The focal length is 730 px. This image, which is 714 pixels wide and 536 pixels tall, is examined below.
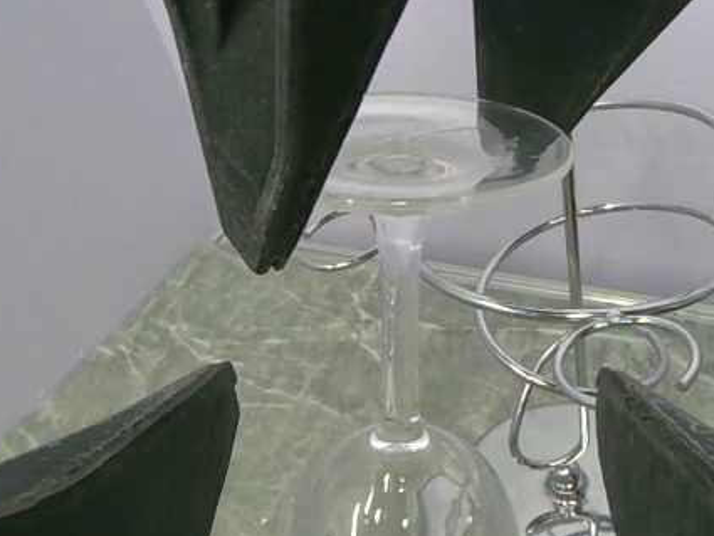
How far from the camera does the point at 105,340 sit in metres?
0.716

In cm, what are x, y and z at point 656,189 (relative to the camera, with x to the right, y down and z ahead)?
(23.9, -6.3, 55.7)

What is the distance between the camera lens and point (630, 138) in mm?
542

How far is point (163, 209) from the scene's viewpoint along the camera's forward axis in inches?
30.01

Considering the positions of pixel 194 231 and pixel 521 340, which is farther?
pixel 194 231

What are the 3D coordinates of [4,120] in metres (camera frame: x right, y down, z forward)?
(-0.278, -0.117, 0.616)

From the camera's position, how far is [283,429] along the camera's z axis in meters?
0.571

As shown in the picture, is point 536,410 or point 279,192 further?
point 536,410

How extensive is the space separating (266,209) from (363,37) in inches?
1.35

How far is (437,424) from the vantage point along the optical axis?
0.535 metres

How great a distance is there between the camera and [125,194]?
2.367 feet

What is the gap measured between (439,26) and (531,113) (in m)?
0.434

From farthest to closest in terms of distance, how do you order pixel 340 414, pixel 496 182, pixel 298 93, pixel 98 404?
pixel 98 404
pixel 340 414
pixel 496 182
pixel 298 93

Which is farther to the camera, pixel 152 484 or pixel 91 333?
pixel 91 333

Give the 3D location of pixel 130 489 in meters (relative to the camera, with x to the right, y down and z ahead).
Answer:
(-0.031, 0.030, 0.102)

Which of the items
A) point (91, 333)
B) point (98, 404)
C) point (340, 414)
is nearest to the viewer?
point (340, 414)

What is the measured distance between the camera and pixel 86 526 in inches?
3.55

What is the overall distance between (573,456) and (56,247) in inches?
18.61

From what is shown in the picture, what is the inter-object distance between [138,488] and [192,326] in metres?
0.606

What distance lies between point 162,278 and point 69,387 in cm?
14.7

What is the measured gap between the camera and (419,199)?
0.122 meters

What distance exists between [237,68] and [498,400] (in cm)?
45.9

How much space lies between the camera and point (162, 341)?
2.269 ft
